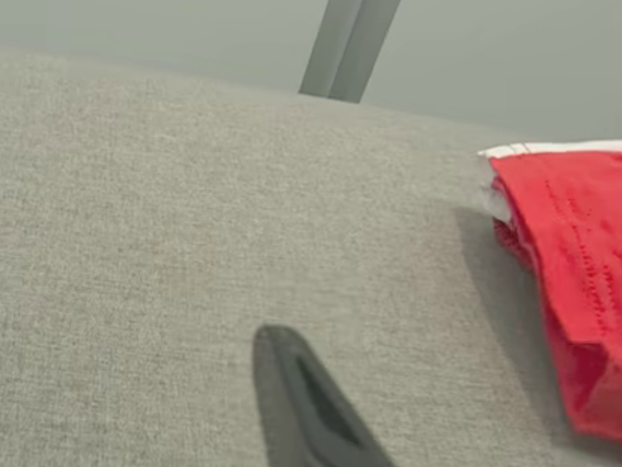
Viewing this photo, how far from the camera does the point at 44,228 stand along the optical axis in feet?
0.85

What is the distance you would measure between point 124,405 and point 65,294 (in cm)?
4.9

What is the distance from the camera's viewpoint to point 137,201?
0.29 meters

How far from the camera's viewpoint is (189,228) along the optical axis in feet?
0.94

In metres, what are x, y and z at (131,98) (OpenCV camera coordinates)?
(-0.090, -0.071, 0.378)

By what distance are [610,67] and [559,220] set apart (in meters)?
0.61

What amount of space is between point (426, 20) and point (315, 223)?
1.701 ft

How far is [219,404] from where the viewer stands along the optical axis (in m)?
0.22

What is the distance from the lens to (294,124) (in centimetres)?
40.5

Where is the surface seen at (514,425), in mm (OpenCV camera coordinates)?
(62, 60, 251)

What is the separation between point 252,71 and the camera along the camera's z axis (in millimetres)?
757

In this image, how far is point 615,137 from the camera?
88.5 centimetres

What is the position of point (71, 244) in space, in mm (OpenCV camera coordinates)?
(-83, 3, 254)

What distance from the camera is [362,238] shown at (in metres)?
0.31

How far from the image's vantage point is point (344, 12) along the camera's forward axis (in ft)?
2.46
